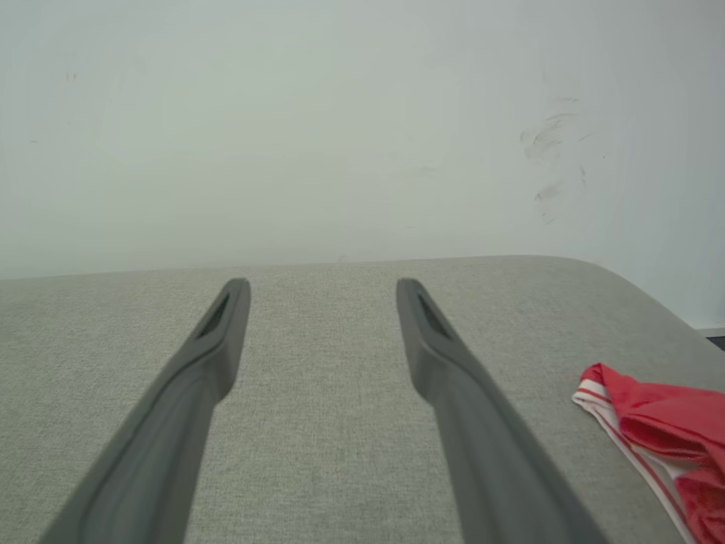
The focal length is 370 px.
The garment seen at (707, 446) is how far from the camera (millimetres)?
192 millimetres.

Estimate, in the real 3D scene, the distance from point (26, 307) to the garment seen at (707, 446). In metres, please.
0.583 metres.

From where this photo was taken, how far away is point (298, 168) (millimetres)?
599 millimetres.

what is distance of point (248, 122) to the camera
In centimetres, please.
56.2 centimetres.

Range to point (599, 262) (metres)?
0.710 metres.

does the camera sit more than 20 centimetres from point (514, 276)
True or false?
True.

